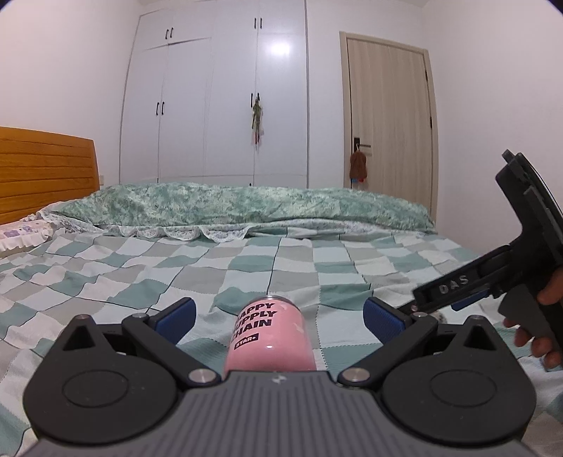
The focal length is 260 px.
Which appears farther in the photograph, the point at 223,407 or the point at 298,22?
the point at 298,22

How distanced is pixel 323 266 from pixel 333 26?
7.633 feet

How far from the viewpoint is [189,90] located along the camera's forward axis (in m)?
1.924

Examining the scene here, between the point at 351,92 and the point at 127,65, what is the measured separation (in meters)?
2.129

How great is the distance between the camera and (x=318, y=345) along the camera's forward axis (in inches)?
12.16

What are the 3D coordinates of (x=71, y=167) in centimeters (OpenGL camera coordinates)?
(-141.5, 45.9, -132.1)

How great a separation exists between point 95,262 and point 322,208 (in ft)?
2.500

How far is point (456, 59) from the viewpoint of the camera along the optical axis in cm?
147.0

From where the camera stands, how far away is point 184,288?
18.39 inches

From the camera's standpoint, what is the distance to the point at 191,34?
1803mm

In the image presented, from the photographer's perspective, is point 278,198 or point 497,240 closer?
point 278,198

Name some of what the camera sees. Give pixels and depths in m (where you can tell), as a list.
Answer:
- checked bedspread [246,268]: 0.582 m
- pillow [21,233]
- folded green quilt [246,203]: 0.992 m
- wooden headboard [42,175]
- door [390,112]: 1.958 m
- pink cup [268,338]: 0.204 m

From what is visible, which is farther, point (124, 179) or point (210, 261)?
point (124, 179)

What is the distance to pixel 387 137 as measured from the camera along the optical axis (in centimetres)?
200.3

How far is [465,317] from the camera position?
32.8cm

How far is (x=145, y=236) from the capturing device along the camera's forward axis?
803 millimetres

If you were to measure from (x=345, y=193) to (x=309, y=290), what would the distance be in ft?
2.234

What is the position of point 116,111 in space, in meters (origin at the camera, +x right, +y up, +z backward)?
(-1.499, 1.131, -1.867)
